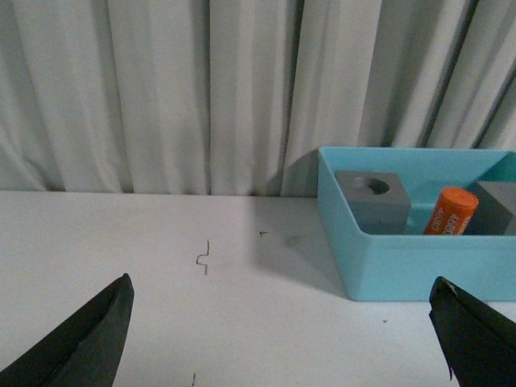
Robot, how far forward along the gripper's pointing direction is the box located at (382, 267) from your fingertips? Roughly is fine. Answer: approx. 23 cm
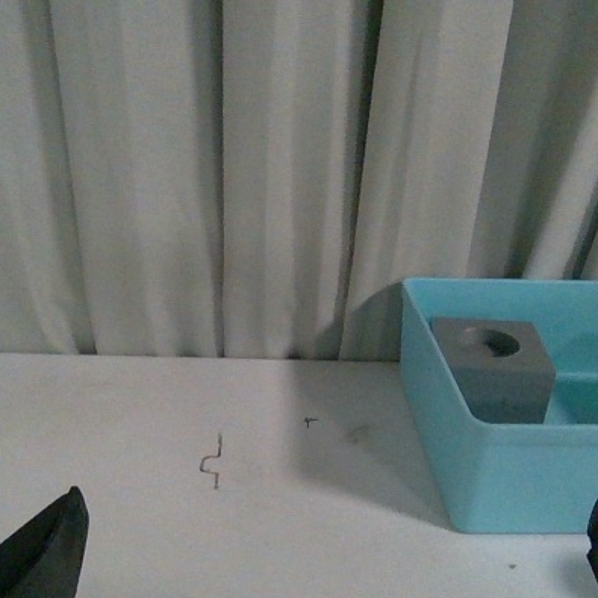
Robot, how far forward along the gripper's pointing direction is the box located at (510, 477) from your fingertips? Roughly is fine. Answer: approx. 23 cm
